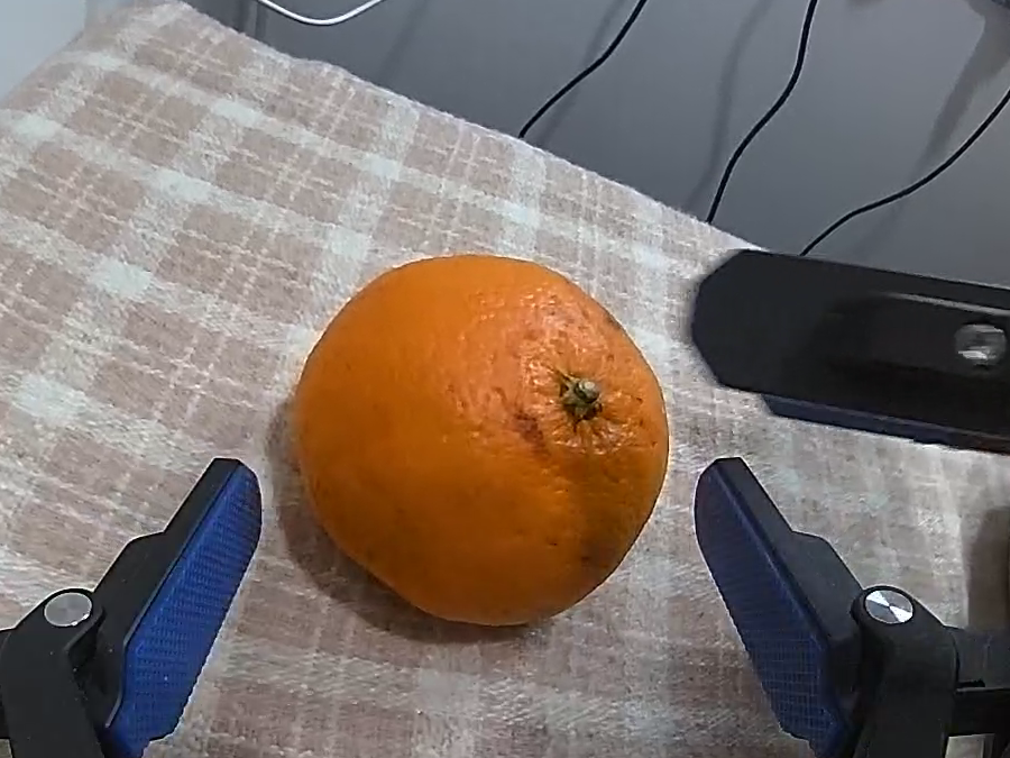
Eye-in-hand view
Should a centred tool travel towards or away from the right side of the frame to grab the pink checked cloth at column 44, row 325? Away from.
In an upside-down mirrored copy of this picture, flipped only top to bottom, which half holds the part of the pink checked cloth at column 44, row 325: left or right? Left.
